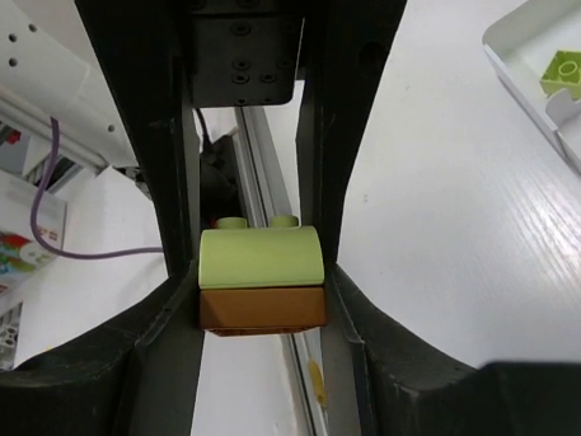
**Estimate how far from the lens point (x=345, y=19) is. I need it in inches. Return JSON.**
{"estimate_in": 4.8}

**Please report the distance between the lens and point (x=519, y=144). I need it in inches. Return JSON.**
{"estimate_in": 16.6}

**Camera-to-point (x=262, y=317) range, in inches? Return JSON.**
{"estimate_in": 4.9}

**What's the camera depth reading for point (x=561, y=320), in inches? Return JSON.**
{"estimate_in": 13.7}

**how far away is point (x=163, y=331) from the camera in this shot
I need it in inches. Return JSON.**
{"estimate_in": 3.6}

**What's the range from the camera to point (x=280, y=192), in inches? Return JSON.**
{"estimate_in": 22.8}

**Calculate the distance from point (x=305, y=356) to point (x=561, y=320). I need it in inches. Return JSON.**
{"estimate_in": 8.6}

